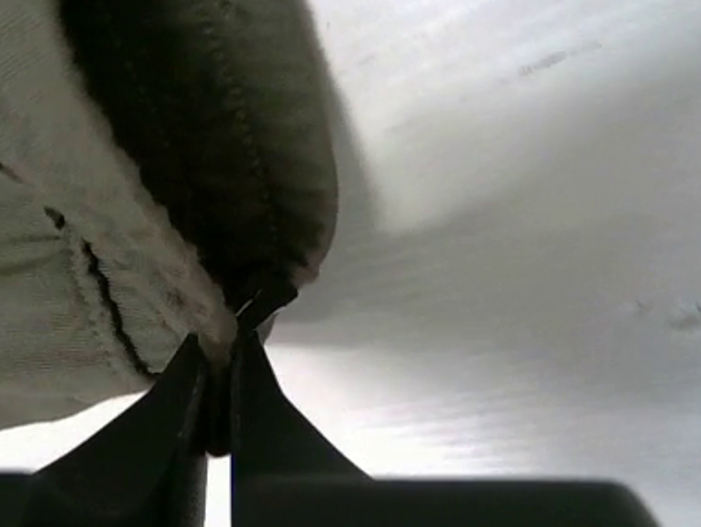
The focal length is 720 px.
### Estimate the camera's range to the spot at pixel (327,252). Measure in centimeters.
Depth: 15.1 centimeters.

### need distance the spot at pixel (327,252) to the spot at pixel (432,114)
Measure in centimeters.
Best guess: 3.7 centimeters.

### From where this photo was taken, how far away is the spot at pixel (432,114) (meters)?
Approximately 0.129 meters.

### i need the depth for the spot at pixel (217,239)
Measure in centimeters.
15.1 centimeters, roughly.

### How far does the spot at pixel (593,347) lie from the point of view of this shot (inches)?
Somewhere near 5.9 inches.

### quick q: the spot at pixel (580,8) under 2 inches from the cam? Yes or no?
no

